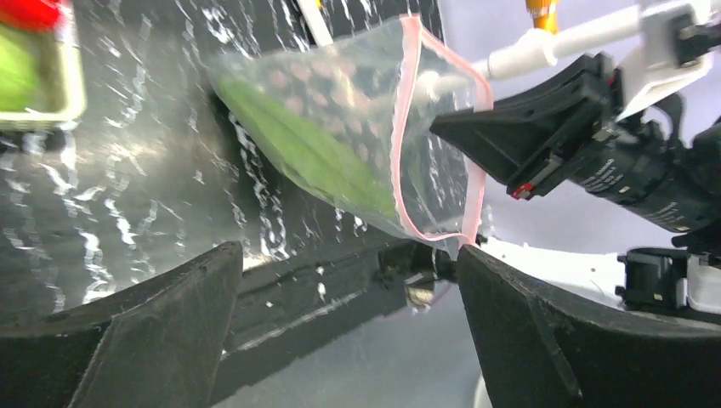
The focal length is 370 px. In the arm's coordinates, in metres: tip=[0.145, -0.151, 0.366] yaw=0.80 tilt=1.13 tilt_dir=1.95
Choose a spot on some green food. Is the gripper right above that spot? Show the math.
Green food: pixel (19, 64)
Spot straight below the gripper: (147, 243)
Error right in the image ≈ -0.117 m
Error up in the image ≈ 0.147 m
Image right, in the arm's axes = (cos(yaw), sin(yaw)) = (cos(0.80), sin(0.80)) = (0.697, 0.717)
Image up, in the arm's axes = (-sin(yaw), cos(yaw)) = (-0.717, 0.697)
Move = error right · image right + error up · image up = -0.117 · (0.697, 0.717) + 0.147 · (-0.717, 0.697) = (-0.187, 0.019) m
Goal = tip + move = (0.145, -0.151) + (-0.187, 0.019) = (-0.042, -0.132) m
Length of the move = √((-0.187)² + 0.019²) = 0.188 m
Lined up (within 0.02 m)? 0.188 ≥ 0.02, so no
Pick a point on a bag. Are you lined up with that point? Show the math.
Bag: pixel (332, 110)
Spot straight below the gripper: (147, 243)
Error right in the image ≈ 0.097 m
Error up in the image ≈ 0.120 m
Image right, in the arm's axes = (cos(yaw), sin(yaw)) = (cos(0.80), sin(0.80)) = (0.697, 0.717)
Image up, in the arm's axes = (-sin(yaw), cos(yaw)) = (-0.717, 0.697)
Move = error right · image right + error up · image up = 0.097 · (0.697, 0.717) + 0.120 · (-0.717, 0.697) = (-0.018, 0.153) m
Goal = tip + move = (0.145, -0.151) + (-0.018, 0.153) = (0.127, 0.002) m
Length of the move = √((-0.018)² + 0.153²) = 0.154 m
Lined up (within 0.02 m)? 0.154 ≥ 0.02, so no
